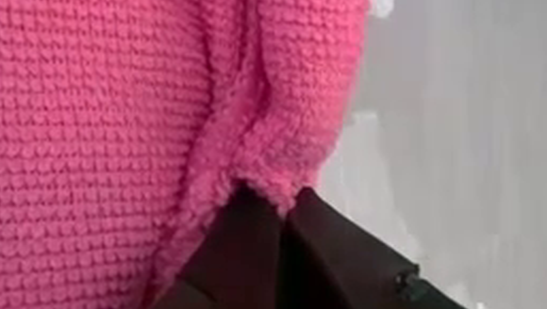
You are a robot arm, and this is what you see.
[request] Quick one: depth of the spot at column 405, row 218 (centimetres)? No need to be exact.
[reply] 15 centimetres
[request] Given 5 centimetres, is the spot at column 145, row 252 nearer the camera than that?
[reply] No
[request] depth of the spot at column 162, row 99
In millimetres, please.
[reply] 108 millimetres
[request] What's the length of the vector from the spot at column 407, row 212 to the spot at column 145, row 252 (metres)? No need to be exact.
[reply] 0.06 metres
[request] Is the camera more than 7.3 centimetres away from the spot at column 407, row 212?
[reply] Yes
